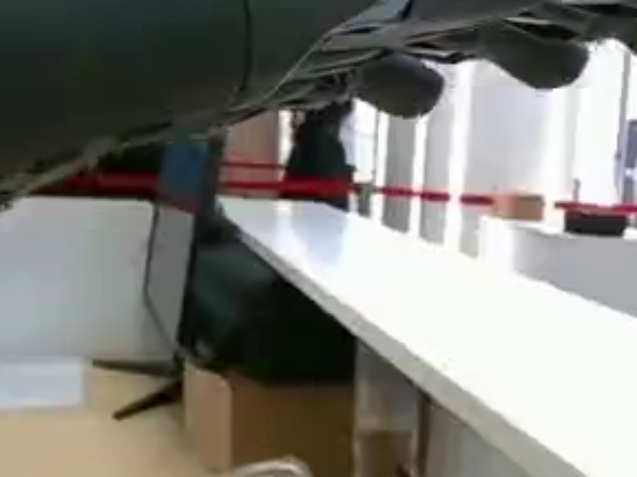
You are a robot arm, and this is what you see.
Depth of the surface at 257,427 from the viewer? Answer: ~101.2 centimetres
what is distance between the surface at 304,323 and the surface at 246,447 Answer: ~14.1 centimetres
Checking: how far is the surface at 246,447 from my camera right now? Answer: ~101.4 centimetres
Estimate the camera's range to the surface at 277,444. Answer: ~101.6 centimetres
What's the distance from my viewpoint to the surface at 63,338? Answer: ~156.1 centimetres
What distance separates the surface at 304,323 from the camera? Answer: ~100.9 centimetres
